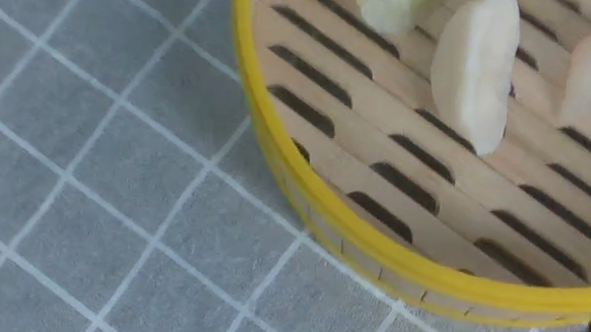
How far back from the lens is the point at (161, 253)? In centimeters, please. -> Approx. 36.8 cm.
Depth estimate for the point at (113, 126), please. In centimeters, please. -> Approx. 38.2 cm.
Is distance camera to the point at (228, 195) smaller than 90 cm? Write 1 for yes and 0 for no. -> 1
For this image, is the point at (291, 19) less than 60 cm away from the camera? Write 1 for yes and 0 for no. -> 1
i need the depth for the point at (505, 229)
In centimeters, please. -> Approx. 33.1 cm.
